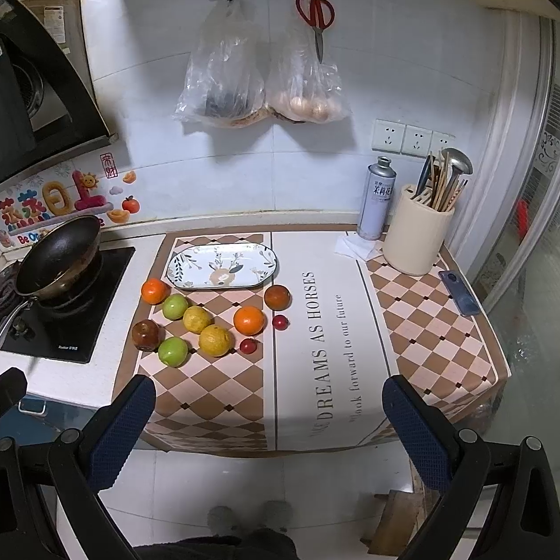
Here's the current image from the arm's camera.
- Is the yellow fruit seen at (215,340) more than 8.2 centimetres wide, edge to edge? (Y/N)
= N
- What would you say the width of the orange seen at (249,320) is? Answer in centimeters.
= 6.4
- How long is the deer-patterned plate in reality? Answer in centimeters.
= 28.6
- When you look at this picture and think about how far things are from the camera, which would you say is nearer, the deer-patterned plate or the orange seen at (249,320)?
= orange
